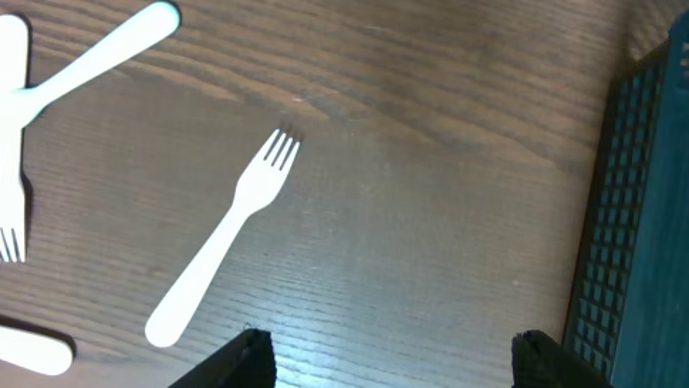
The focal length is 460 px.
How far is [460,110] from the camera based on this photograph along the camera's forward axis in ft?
1.026

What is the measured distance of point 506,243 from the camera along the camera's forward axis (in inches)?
12.22

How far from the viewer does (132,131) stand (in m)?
0.318

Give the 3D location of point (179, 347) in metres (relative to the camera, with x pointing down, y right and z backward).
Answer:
(0.102, -0.108, -0.316)

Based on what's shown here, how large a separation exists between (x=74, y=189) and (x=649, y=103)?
14.19 inches

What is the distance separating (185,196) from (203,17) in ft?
0.397

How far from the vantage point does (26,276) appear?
1.046ft

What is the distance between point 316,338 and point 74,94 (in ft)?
0.747

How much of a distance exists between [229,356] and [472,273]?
254 mm

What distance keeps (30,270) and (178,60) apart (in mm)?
168

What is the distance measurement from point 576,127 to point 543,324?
0.460ft

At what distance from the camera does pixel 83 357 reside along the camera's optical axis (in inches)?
12.49

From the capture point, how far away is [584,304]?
28.2 centimetres

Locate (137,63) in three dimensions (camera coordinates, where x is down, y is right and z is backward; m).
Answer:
(-0.087, -0.137, -0.319)

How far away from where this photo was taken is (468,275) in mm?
311

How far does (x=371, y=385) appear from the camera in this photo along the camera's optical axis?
0.312 meters

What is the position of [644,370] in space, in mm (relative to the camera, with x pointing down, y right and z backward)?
(122, 208, -300)

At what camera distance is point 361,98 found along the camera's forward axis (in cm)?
31.5
